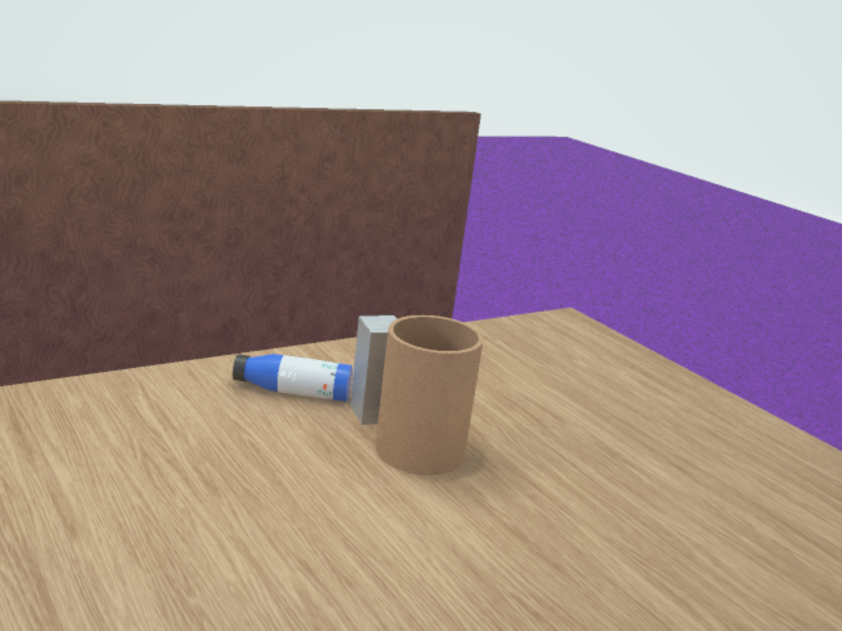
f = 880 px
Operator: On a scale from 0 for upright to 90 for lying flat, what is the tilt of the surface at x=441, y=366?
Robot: 0°.
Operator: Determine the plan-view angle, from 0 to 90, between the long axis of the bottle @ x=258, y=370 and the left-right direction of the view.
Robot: 5°.
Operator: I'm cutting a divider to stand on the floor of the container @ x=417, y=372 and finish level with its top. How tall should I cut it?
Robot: 13.2 cm.
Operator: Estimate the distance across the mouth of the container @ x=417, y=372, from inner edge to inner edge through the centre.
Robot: 8.5 cm.
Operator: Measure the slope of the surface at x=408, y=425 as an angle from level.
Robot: 90°.
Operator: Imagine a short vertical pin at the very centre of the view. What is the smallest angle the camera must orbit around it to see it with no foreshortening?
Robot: 21°.
